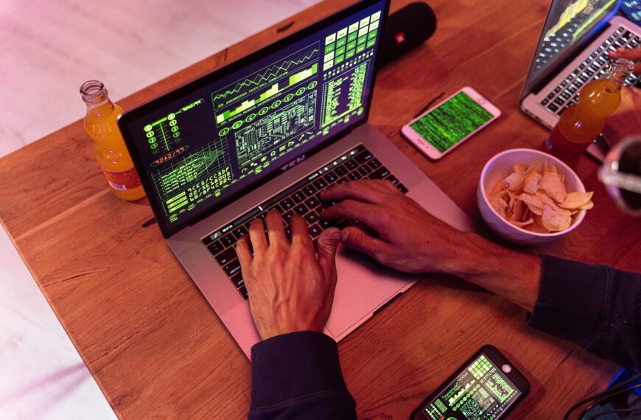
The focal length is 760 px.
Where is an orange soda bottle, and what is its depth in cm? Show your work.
Pixel: (110, 142)
Edge pixels: (89, 80), (130, 200)
Apparent size = sqrt((130 - 89)^2 + (200 - 80)^2) = 127 px
True size: about 16.0 cm
Depth = focal length * true size / apparent size = 760 * 16.0 / 127 = 95.7 cm
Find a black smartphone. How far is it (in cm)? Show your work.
Pixel: (476, 390)
Edge pixels: (411, 418), (520, 373)
Apparent size = sqrt((520 - 411)^2 + (418 - 373)^2) = 118 px
True size: about 14.3 cm
Depth = focal length * true size / apparent size = 760 * 14.3 / 118 = 92.1 cm
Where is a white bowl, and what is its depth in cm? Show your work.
Pixel: (502, 172)
Edge pixels: (485, 163), (566, 234)
Apparent size = sqrt((566 - 485)^2 + (234 - 163)^2) = 108 px
True size: about 14.1 cm
Depth = focal length * true size / apparent size = 760 * 14.1 / 108 = 99.2 cm
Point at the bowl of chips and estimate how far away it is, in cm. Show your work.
Pixel: (531, 197)
Edge pixels: (480, 183), (590, 208)
Apparent size = sqrt((590 - 480)^2 + (208 - 183)^2) = 113 px
True size: about 14.8 cm
Depth = focal length * true size / apparent size = 760 * 14.8 / 113 = 99.5 cm
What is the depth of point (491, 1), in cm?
126.5
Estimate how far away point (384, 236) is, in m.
0.976
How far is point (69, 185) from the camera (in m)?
1.031
